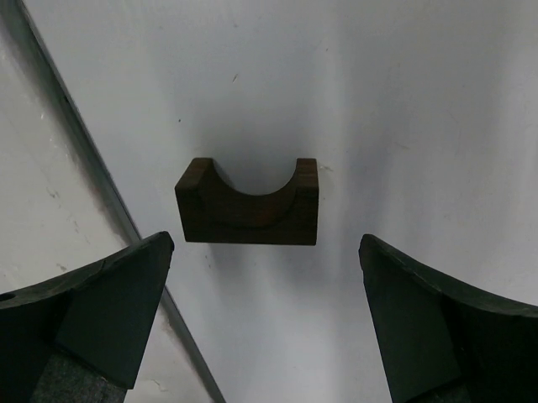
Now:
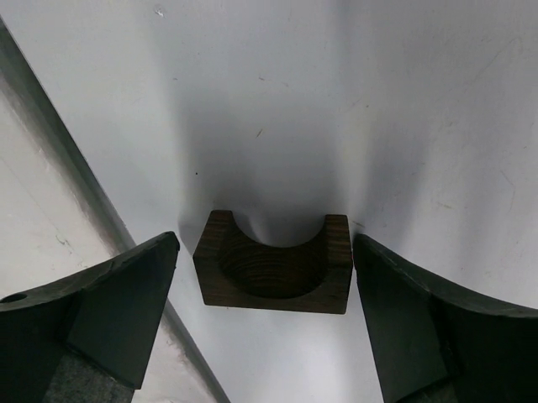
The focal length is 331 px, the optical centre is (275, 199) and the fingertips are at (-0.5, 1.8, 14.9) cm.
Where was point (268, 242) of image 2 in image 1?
[245, 190]
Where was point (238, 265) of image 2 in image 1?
[217, 203]
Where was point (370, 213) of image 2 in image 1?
[336, 155]
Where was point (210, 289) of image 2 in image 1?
[191, 223]
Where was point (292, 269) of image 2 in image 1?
[266, 208]
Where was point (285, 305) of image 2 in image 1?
[259, 237]
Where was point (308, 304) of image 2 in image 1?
[281, 234]
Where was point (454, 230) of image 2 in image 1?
[411, 170]
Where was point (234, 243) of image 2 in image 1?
[214, 185]
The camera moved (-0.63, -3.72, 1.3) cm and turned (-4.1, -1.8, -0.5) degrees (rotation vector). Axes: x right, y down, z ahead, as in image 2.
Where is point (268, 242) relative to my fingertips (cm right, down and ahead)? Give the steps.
Same point in image 1: (245, 190)
Lens distortion: small
Corrected for the turn = (245, 190) rotated by (4.1, 1.8, 0.5) degrees = (256, 166)
Shift in y = 166 − 242 = -76 px
Pixels from centre = 166 − 199 = -33 px
Depth = (focal length × move down − pixels from centre × move ahead) / shift = (331 × (-3.72) − (-33) × 1.3) / (-76) = (-1231.32 − (-42.9)) / (-76) = -1188.42 / (-76) = 15.6 cm
Right of the camera = (x − centre x) × depth / focal length = (268 − 275) × 15.6 / 331 = -0.3 cm
Down from the camera = (y − centre y) × depth / focal length = (242 − 199) × 15.6 / 331 = 2.0 cm
From the fingertips = (right, down, depth) − fingertips = (-0.3, 2.0, 15.6) − (-0.5, 1.8, 14.9) = (0.2, 0.2, 0.7) cm
If I closed now, would that point be between the fingertips? yes
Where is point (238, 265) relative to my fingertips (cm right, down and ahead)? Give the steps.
Same point in image 1: (217, 203)
Lens distortion: small
Corrected for the turn = (217, 203) rotated by (4.1, 1.8, 0.5) degrees = (228, 179)
Shift in y = 179 − 265 = -86 px
Pixels from centre = 179 − 199 = -20 px
Depth = (focal length × move down − pixels from centre × move ahead) / shift = (331 × (-3.72) − (-20) × 1.3) / (-86) = (-1231.32 − (-26)) / (-86) = -1205.32 / (-86) = 14.0 cm
Right of the camera = (x − centre x) × depth / focal length = (238 − 275) × 14.0 / 331 = -1.6 cm
Down from the camera = (y − centre y) × depth / focal length = (265 − 199) × 14.0 / 331 = 2.8 cm
From the fingertips = (right, down, depth) − fingertips = (-1.6, 2.8, 14.0) − (-0.5, 1.8, 14.9) = (-1.1, 1.0, -0.9) cm
If I closed now, would that point be between the fingertips? yes
